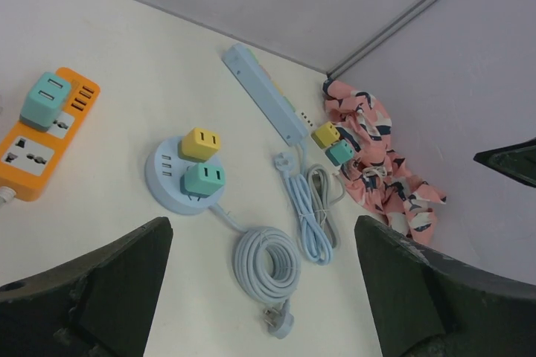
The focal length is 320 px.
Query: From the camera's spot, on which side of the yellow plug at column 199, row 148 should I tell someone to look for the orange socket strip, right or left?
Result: left
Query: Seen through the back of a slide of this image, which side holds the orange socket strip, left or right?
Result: right
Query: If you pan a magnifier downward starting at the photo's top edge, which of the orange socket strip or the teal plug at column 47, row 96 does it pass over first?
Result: the teal plug
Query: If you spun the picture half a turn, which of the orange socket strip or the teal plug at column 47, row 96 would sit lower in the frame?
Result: the teal plug
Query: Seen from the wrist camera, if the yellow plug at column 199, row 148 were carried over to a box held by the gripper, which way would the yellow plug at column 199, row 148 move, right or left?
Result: right
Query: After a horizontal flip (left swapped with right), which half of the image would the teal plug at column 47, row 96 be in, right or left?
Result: right
